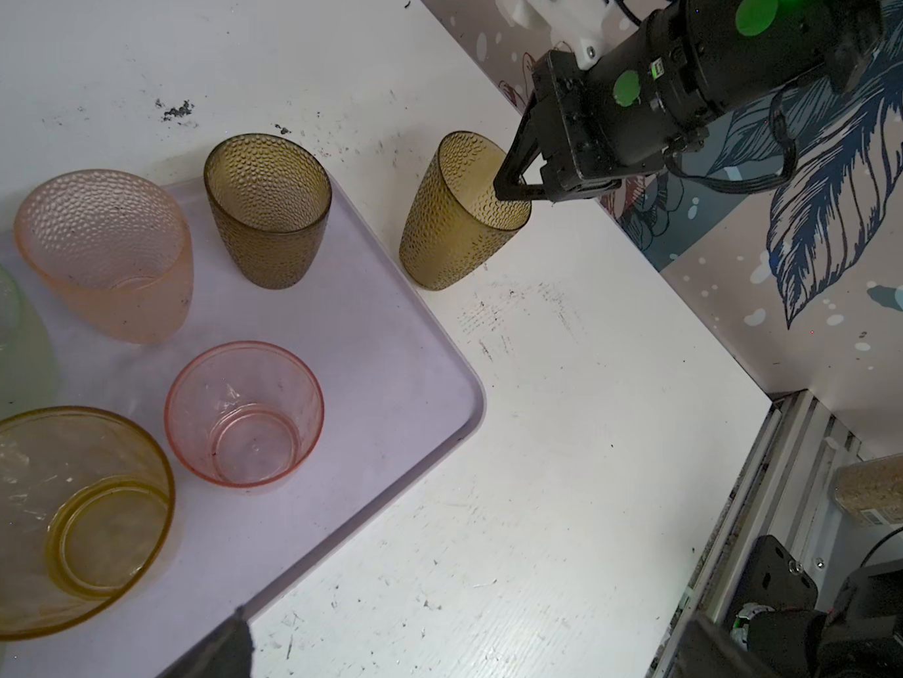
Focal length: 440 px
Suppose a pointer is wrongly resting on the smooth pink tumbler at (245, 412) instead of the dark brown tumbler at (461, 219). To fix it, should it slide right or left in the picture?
right
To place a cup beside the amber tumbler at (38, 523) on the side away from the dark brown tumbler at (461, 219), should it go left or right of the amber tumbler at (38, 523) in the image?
left
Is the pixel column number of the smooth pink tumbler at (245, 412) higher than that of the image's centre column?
no
